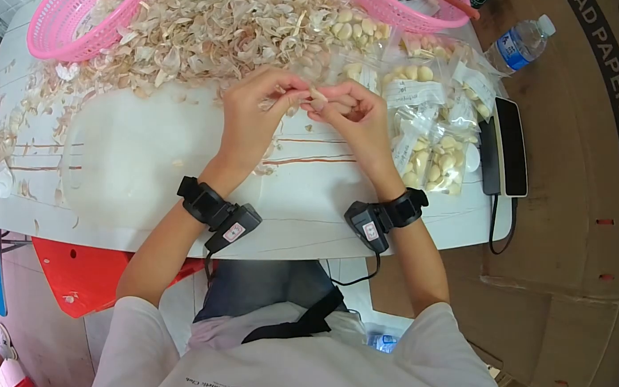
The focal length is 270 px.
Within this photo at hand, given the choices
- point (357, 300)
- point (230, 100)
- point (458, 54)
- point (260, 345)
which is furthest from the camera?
point (357, 300)

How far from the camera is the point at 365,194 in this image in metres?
0.374

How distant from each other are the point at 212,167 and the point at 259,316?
0.283 m

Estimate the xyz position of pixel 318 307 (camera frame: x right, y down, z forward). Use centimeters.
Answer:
(2.2, 20.0, 45.3)

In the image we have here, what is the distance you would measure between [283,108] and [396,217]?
18.2 centimetres

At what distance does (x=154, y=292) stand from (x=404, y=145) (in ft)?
1.241

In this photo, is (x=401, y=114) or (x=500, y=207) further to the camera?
(x=500, y=207)

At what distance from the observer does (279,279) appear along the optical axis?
47.3 cm

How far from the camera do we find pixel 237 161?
0.903ft

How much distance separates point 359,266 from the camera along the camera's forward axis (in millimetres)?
1112

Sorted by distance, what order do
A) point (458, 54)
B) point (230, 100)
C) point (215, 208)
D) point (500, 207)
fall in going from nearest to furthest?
point (230, 100), point (215, 208), point (458, 54), point (500, 207)

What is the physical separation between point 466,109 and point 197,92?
39.6cm

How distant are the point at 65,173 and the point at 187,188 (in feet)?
0.824

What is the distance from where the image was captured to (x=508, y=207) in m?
0.401

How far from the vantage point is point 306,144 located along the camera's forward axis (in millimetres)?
366

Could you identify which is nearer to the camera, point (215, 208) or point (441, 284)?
point (215, 208)

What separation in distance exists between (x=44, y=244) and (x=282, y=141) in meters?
0.698

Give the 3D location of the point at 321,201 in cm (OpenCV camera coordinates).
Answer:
(1.6, 1.0, 36.1)

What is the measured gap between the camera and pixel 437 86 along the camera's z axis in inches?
13.90

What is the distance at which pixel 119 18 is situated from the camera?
25.8 centimetres

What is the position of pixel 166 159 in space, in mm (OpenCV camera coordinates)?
(-187, -45, 322)

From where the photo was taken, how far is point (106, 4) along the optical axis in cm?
30.5

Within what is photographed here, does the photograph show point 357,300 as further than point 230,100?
Yes
